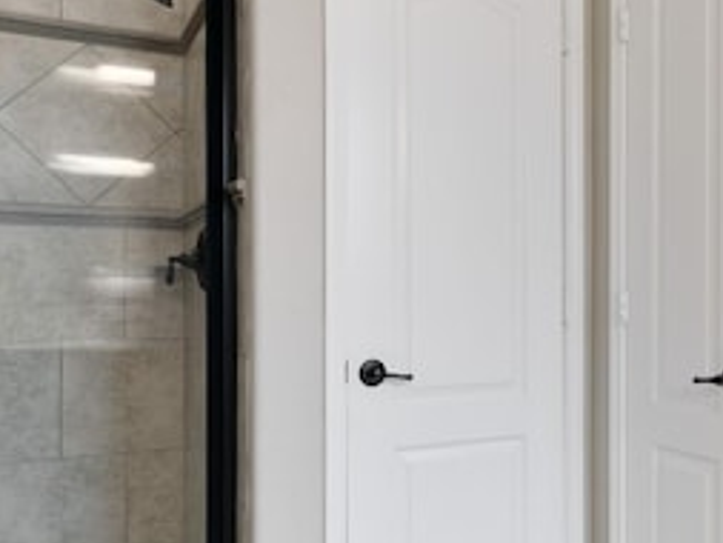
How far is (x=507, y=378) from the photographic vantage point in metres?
2.41

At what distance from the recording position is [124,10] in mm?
2659

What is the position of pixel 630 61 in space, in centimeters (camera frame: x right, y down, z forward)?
(76, -60, 231)

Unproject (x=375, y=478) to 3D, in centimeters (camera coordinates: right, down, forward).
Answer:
(5, 54, 227)

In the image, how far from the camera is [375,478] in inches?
89.2

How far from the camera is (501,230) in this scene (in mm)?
2394

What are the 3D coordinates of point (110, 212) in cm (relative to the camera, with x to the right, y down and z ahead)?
(-74, -18, 287)

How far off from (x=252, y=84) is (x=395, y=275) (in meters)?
0.59

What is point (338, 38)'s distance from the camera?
2216mm

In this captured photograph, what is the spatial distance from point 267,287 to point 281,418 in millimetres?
321

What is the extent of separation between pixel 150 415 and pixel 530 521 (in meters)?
1.31

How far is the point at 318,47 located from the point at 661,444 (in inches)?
53.8

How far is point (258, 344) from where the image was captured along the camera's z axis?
7.08 ft

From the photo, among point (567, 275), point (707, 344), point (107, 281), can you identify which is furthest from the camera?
point (107, 281)

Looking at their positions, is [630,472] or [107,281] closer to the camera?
[630,472]

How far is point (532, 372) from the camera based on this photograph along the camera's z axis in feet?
7.98

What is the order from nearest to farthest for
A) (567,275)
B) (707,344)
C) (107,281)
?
(707,344) < (567,275) < (107,281)

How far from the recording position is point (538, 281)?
2430mm

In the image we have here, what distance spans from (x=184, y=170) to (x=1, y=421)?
929 mm

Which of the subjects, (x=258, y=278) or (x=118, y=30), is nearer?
(x=258, y=278)

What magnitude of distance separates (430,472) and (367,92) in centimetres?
102

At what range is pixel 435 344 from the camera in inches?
92.0

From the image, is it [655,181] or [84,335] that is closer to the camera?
[655,181]
